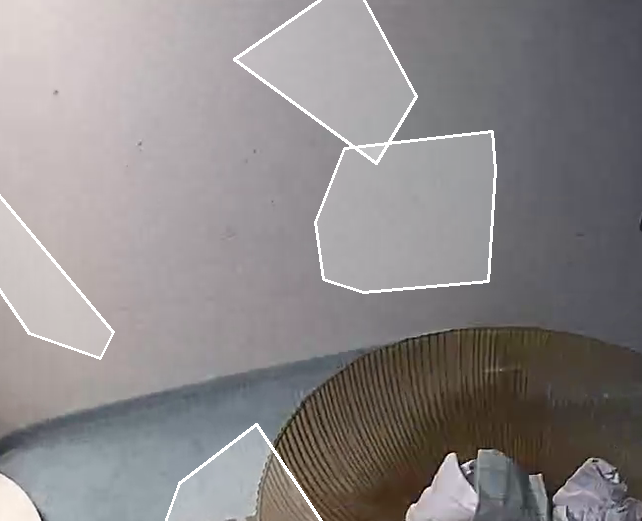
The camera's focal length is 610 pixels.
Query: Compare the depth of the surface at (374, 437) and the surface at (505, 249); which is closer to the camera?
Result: Going with the surface at (374, 437).
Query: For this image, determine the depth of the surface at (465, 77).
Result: I'd estimate 0.309 m.
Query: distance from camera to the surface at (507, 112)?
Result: That's 0.323 m.
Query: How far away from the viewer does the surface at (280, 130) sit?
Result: The camera is 0.302 m from the surface at (280, 130).
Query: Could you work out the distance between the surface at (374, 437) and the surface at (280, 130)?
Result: My estimate is 0.162 m.
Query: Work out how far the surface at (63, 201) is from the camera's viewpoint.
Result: Around 0.287 m.
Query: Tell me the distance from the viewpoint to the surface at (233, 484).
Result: 0.312 m.
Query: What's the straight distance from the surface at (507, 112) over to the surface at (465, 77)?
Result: approx 0.034 m
